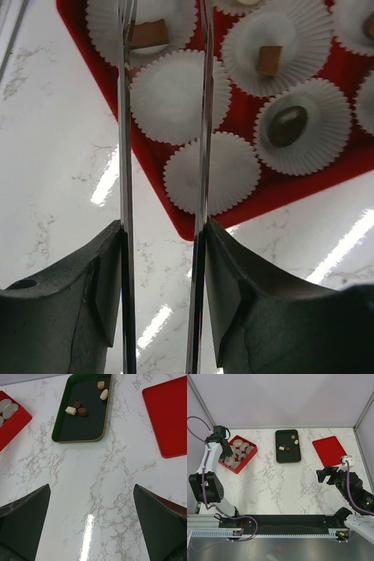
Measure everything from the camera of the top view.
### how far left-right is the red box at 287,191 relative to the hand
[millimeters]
Estimate: 96 mm to the right.

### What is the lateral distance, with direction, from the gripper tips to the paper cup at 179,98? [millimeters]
Maybe 12 mm to the right.

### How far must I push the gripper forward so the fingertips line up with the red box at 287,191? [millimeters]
Still 70 mm.

